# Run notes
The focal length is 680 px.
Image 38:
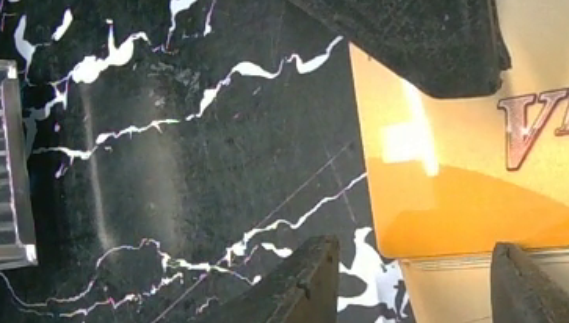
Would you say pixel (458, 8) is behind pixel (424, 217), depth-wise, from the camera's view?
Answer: nope
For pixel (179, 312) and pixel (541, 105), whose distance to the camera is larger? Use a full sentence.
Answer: Seen from the camera, of pixel (179, 312) and pixel (541, 105) the further one is pixel (179, 312).
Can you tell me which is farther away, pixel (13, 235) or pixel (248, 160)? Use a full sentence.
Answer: Measured from the camera, the farther of pixel (13, 235) and pixel (248, 160) is pixel (13, 235).
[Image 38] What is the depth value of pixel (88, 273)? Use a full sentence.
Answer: The z-distance from the camera to pixel (88, 273) is 23.1 cm.
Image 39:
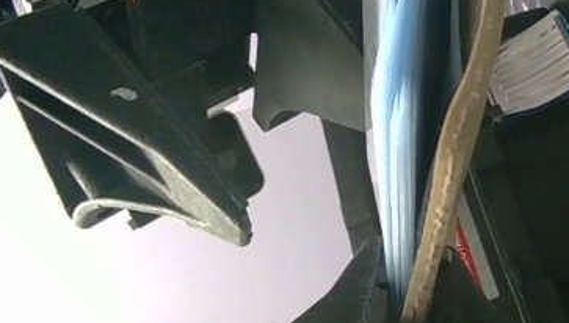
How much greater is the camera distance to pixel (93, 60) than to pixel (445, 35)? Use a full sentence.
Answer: Seen from the camera, pixel (93, 60) lies further off than pixel (445, 35) by about 7.6 cm.
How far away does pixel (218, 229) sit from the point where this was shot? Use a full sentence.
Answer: The scene depth at pixel (218, 229) is 16.9 cm.
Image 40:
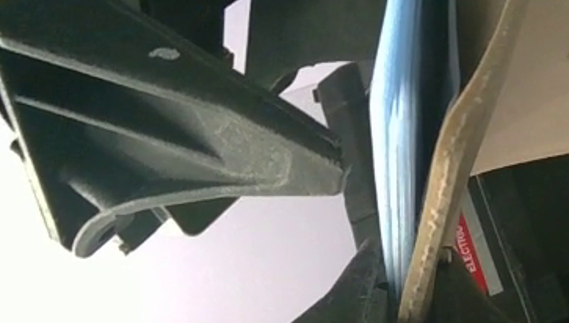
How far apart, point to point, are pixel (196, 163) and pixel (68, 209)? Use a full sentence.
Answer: Between pixel (196, 163) and pixel (68, 209), the distance is 5.7 cm.
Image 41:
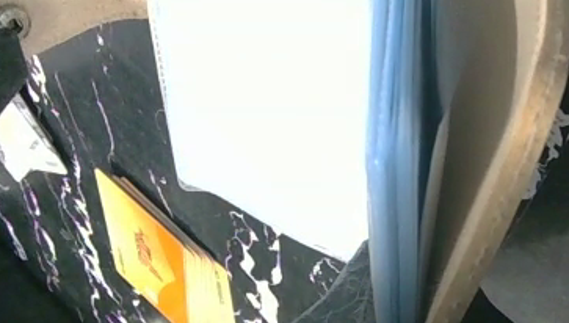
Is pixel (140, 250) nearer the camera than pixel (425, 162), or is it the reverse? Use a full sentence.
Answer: When pixel (140, 250) and pixel (425, 162) are compared by distance to the camera, the closer is pixel (425, 162).
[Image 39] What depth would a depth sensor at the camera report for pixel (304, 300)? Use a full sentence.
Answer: The distance between the lens and pixel (304, 300) is 79.7 cm.
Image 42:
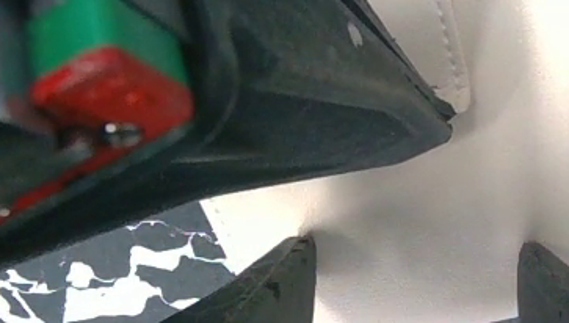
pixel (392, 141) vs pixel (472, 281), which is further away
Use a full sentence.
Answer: Comparing pixel (472, 281) and pixel (392, 141), the more distant object is pixel (472, 281).
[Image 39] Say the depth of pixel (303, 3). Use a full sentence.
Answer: Pixel (303, 3) sits 20.3 cm from the camera.
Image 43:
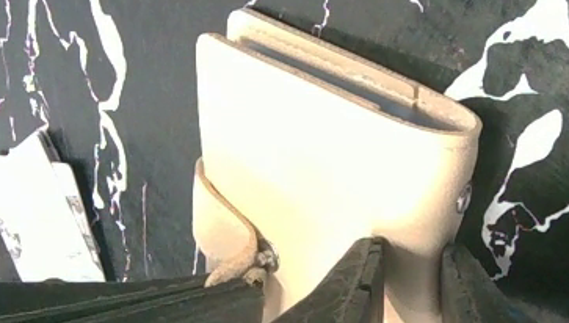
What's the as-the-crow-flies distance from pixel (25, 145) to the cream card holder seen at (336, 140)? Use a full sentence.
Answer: The real-world distance between pixel (25, 145) and the cream card holder seen at (336, 140) is approximately 18.9 cm.
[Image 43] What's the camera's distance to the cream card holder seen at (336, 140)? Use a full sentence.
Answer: In camera coordinates, the cream card holder seen at (336, 140) has a depth of 14.4 cm.
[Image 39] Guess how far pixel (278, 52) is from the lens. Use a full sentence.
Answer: Pixel (278, 52) appears at a camera distance of 23.3 cm.
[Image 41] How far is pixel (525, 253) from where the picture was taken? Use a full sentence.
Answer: The z-distance from the camera to pixel (525, 253) is 14.5 cm.
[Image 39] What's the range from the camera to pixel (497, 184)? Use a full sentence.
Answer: From where the picture was taken, pixel (497, 184) is about 43.7 cm away.
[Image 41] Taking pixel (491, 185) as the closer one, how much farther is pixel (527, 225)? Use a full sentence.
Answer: With pixel (491, 185) set to zero depth, pixel (527, 225) sits at 6.6 cm.
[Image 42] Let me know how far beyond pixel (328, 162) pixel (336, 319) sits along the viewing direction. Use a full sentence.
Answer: From the viewpoint, pixel (336, 319) is farther than pixel (328, 162) by approximately 4.7 cm.
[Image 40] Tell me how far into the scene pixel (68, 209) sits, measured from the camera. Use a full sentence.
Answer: Seen from the camera, pixel (68, 209) lies at a depth of 21.1 cm.
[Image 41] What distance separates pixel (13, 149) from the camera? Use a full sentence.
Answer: The range from the camera to pixel (13, 149) is 37.7 cm.
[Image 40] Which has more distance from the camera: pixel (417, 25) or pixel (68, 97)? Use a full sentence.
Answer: Ranking pixel (68, 97) and pixel (417, 25) by depth, the farther comes out as pixel (68, 97).
